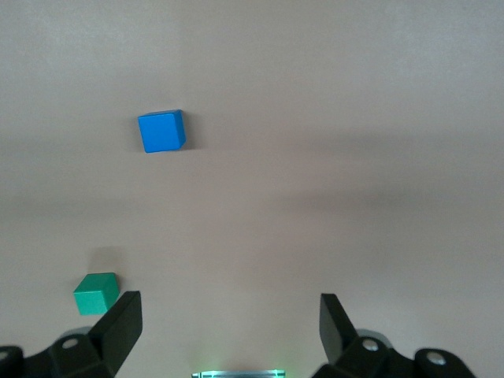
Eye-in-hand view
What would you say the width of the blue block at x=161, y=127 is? 5.8 cm
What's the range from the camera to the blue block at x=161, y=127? 40.1 cm
